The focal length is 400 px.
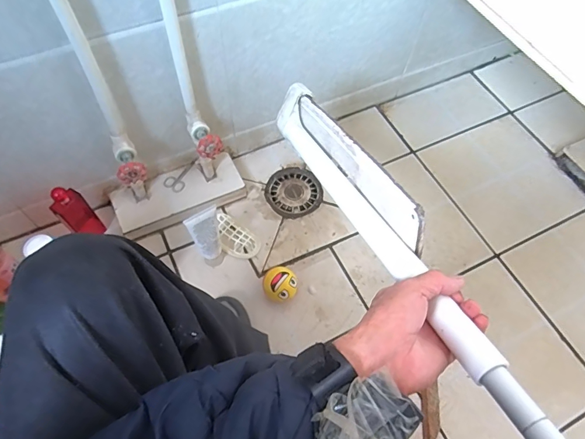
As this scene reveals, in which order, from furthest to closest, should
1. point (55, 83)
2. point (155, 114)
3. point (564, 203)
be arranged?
1. point (564, 203)
2. point (155, 114)
3. point (55, 83)

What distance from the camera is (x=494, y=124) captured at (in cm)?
100.7

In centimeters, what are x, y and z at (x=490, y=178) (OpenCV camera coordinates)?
(45.0, -9.2, 92.2)

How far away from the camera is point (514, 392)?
0.999ft

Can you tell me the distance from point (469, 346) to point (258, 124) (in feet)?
2.23

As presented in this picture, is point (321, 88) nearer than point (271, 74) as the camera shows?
No

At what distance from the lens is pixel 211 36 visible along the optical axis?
2.181 feet

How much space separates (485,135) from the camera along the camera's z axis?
98.6 centimetres

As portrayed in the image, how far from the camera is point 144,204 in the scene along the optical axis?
84.0cm

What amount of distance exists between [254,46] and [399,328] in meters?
0.59

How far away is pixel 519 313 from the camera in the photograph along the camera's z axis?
768 mm

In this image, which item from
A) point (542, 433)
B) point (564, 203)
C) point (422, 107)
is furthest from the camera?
point (422, 107)

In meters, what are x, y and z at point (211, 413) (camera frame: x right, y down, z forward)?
(-0.058, 0.138, 0.288)

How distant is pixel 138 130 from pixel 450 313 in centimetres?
64.1

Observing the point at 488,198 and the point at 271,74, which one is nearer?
the point at 271,74

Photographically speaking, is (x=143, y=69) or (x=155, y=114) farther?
(x=155, y=114)

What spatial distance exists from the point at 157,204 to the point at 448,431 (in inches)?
27.04

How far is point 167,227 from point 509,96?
91.8 centimetres

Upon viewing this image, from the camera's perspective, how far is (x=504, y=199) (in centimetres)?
89.4

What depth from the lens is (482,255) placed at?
82.6 centimetres

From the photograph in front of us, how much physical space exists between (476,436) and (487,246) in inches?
14.20

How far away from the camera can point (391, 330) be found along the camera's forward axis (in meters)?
0.31

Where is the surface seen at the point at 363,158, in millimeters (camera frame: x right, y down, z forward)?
(88, -76, 503)
